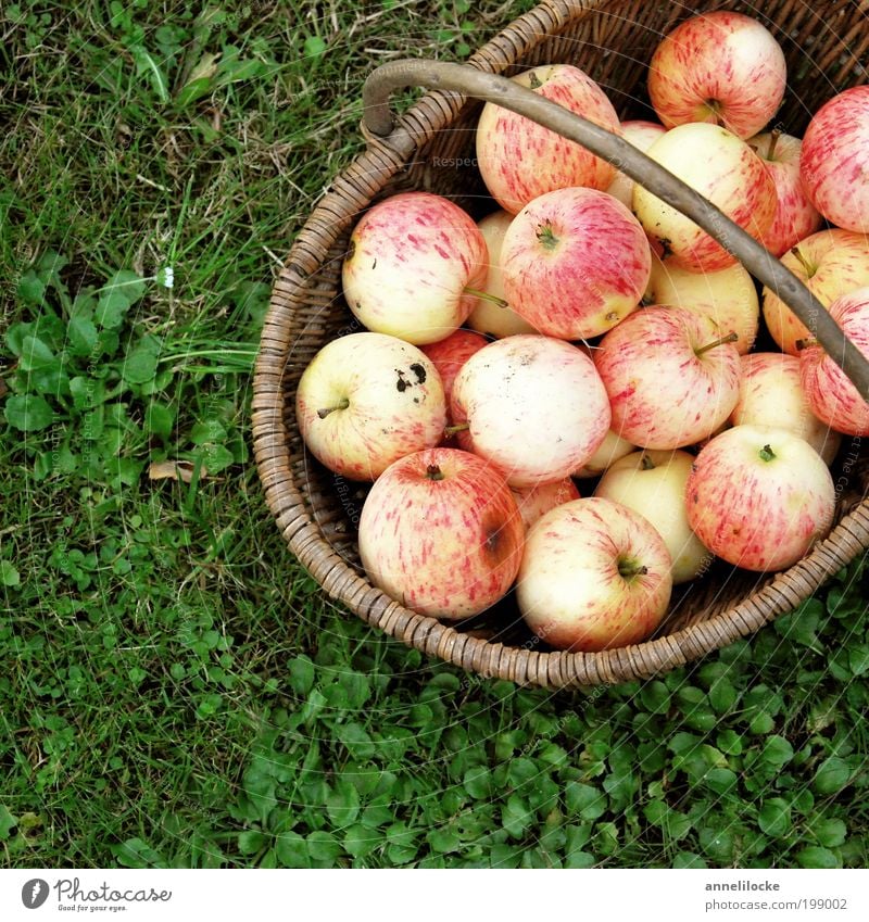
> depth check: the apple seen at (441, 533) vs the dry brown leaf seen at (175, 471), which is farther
The dry brown leaf.
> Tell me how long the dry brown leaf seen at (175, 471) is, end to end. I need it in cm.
3.0 cm.
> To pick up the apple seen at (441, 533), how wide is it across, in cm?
7.0 cm.
